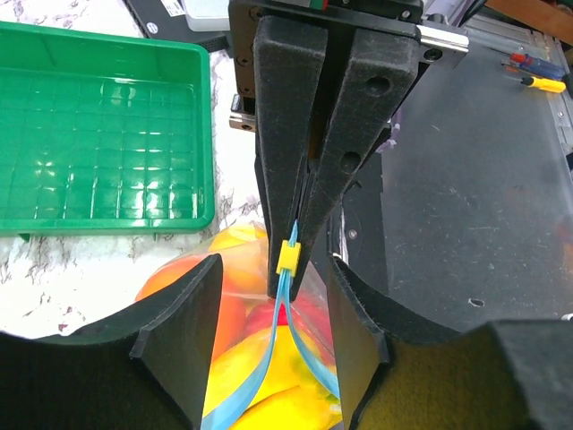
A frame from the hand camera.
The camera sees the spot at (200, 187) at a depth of 433mm.
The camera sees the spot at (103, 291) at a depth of 368mm.
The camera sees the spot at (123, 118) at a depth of 442mm.
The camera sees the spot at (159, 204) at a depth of 416mm.
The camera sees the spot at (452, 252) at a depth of 500mm.
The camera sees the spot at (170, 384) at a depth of 82mm.
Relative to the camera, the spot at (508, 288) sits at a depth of 503mm.
